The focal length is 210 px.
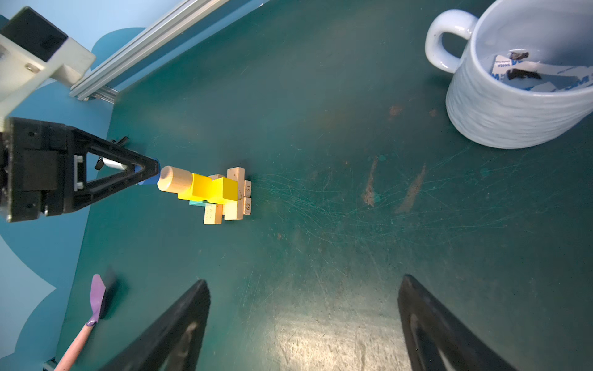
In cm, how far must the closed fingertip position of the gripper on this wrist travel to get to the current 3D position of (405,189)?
19.1

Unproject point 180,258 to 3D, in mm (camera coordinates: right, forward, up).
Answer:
(-220, 387, -155)

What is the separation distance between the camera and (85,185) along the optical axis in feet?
0.56

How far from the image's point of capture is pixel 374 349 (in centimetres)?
21.9

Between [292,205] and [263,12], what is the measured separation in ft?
1.25

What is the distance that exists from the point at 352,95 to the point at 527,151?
0.19 meters

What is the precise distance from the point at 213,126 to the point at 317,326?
14.51 inches

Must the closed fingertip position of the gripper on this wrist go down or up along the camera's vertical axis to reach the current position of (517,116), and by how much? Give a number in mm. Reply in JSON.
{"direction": "up", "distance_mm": 88}

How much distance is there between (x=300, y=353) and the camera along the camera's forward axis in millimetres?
253

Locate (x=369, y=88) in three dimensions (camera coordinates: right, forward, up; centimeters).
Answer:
(9.6, 28.6, 10.3)

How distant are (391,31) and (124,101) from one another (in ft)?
2.60

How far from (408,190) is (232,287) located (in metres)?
0.28

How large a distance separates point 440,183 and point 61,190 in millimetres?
336

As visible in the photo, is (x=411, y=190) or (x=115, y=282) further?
(x=115, y=282)

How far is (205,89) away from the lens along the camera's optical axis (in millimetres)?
469

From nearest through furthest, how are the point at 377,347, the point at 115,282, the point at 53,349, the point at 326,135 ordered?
the point at 377,347
the point at 326,135
the point at 115,282
the point at 53,349

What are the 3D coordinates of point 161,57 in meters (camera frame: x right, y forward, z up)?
(-0.381, 0.580, 0.290)

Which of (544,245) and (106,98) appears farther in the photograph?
(106,98)

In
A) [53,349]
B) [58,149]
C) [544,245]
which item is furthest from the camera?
[53,349]

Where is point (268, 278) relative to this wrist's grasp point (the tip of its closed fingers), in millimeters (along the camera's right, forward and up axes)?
(-42, 200, -93)

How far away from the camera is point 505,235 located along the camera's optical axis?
0.19 m

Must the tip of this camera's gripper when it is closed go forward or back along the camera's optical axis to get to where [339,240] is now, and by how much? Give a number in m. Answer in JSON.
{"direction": "forward", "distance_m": 0.165}

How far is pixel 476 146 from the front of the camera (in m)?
0.22

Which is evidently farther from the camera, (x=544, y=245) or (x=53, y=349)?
(x=53, y=349)

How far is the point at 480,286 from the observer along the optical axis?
192 mm

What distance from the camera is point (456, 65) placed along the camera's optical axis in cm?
21.8

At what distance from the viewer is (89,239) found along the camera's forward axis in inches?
22.48
